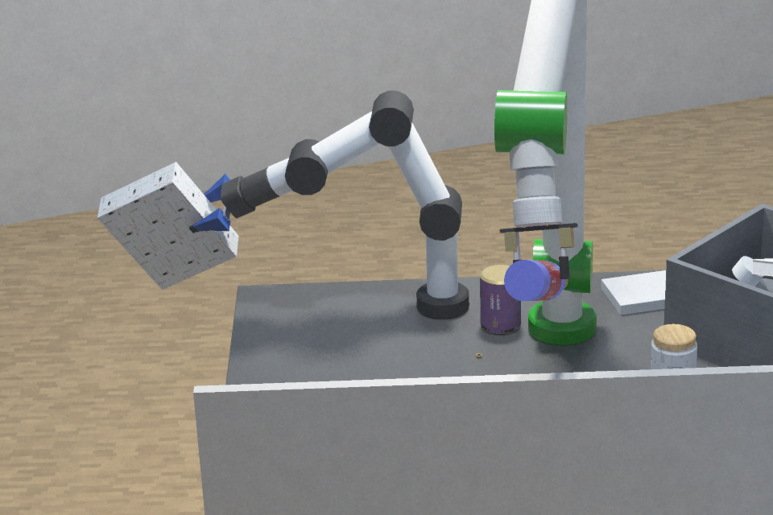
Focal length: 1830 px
I'd like to know the distance between the can @ (498, 302) and the box @ (164, 226).
Straight line: 0.63 m.

So how far away from us is the box @ (164, 226) in this picture?
It's about 3.38 m away.

Can I get the width of the box @ (164, 226)?
My estimate is 0.22 m.

